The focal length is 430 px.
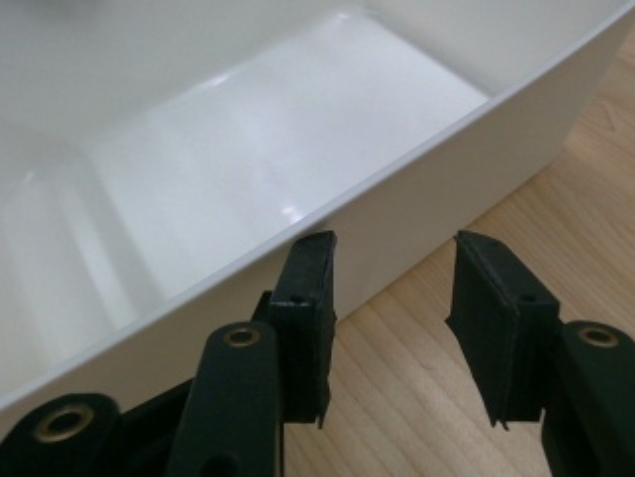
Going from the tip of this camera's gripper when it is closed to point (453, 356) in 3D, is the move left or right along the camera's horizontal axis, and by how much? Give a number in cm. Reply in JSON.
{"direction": "right", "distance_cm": 3.5}

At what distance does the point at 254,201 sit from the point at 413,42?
0.471ft

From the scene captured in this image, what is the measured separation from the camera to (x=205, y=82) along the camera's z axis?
0.269 metres

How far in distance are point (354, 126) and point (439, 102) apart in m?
0.050

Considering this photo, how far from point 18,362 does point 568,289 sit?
0.228 meters

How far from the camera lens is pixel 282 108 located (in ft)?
0.823

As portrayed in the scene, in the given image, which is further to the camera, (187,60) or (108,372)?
(187,60)

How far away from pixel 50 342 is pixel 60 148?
113 mm

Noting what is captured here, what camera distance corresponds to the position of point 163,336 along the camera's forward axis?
9.3 cm

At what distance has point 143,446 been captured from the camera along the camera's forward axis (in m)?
0.066

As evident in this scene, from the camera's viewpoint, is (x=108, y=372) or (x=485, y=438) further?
(x=485, y=438)

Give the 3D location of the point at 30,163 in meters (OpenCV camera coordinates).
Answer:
(-0.154, -0.040, 0.248)

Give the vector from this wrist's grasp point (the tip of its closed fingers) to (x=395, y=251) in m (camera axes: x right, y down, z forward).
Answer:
(0.010, -0.002, 0.050)

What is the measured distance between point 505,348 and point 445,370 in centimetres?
10.2

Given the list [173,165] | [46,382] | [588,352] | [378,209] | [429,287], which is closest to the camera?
[588,352]

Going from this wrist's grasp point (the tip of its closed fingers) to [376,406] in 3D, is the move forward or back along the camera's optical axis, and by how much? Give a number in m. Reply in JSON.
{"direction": "forward", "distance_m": 0.053}

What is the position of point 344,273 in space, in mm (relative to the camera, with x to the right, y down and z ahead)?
(9, 11, 140)

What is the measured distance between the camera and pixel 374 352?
0.576ft

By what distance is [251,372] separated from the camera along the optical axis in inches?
2.43

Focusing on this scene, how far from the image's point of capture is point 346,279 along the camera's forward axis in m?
0.148

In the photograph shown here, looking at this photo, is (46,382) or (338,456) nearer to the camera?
(46,382)

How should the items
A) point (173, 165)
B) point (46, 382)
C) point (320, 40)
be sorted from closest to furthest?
point (46, 382), point (173, 165), point (320, 40)

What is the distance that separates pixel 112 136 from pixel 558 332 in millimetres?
259

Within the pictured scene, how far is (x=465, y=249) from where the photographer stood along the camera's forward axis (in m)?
0.090

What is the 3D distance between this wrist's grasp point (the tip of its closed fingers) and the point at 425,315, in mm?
78

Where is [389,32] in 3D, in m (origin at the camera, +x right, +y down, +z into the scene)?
(0.047, -0.132, 0.273)

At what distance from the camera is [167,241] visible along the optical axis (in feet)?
0.719
